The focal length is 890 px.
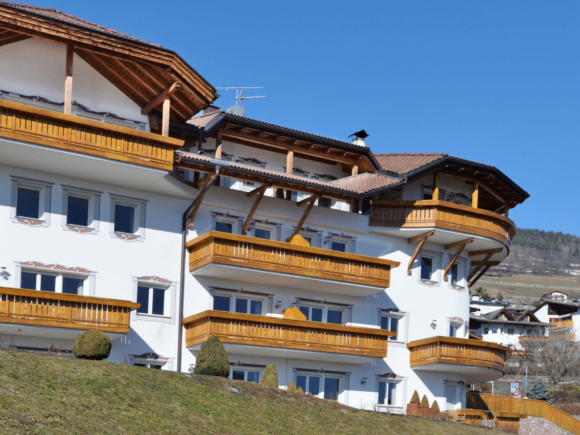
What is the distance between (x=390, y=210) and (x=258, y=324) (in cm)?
1159

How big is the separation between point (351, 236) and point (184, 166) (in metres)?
11.5

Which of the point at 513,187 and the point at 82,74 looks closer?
the point at 82,74

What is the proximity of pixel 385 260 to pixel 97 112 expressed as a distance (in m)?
15.8

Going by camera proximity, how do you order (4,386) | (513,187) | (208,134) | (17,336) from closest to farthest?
1. (4,386)
2. (17,336)
3. (208,134)
4. (513,187)

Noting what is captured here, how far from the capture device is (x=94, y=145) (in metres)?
34.7

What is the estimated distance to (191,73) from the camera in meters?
37.8

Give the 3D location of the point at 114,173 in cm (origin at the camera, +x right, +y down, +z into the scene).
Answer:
(-727, -182, 3673)

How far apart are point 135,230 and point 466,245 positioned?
19910 mm

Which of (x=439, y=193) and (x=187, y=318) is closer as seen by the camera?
(x=187, y=318)

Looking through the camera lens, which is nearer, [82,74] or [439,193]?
[82,74]

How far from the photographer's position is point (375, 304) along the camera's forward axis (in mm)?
46270

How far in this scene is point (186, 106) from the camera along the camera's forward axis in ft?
131

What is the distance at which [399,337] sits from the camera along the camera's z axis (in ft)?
154

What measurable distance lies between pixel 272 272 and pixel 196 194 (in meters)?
4.93

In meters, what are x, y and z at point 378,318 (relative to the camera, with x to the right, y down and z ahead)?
(4.59, 5.23, 46.16)

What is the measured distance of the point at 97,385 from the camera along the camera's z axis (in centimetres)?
2625

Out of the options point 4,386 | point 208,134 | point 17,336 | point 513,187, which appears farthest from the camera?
point 513,187

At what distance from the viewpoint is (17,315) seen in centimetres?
3246

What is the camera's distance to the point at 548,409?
1837 inches

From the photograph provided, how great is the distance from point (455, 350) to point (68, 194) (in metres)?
21.6

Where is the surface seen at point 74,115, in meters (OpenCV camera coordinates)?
(-8.58, -4.07, 35.33)

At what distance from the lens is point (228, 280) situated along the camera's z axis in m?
41.5
